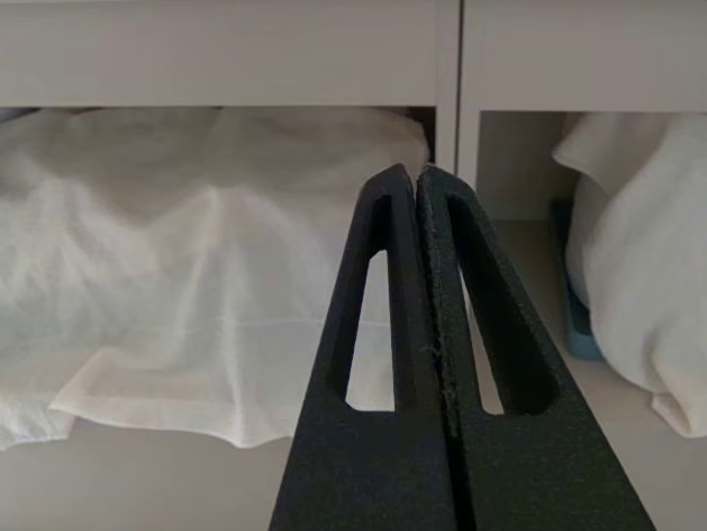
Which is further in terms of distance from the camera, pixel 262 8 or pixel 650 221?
pixel 650 221

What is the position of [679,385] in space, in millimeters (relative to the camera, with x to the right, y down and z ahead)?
(345, 125, 781)

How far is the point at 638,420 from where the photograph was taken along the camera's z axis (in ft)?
2.617

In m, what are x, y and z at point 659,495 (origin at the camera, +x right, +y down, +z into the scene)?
(0.358, 0.268, 0.871)

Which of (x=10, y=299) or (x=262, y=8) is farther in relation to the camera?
(x=10, y=299)

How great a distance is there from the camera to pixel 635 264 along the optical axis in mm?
740

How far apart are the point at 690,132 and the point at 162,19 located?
0.467m

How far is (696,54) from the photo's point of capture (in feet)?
1.629

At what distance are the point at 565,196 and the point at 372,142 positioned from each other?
1.092 ft

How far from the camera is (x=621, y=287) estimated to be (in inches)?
29.77

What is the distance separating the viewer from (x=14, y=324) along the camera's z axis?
878 millimetres

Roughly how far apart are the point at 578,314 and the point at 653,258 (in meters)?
0.148

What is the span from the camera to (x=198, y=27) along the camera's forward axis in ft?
1.712

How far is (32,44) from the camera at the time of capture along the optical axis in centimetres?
54.4

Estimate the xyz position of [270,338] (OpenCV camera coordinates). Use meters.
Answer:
(-0.092, 0.078, 0.819)

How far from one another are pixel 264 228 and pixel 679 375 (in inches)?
18.42

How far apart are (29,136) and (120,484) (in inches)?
18.21

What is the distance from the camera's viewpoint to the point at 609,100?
53.1cm

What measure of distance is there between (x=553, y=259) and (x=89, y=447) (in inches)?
25.22

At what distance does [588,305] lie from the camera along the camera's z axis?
84.8 centimetres

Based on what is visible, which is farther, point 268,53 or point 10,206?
point 10,206
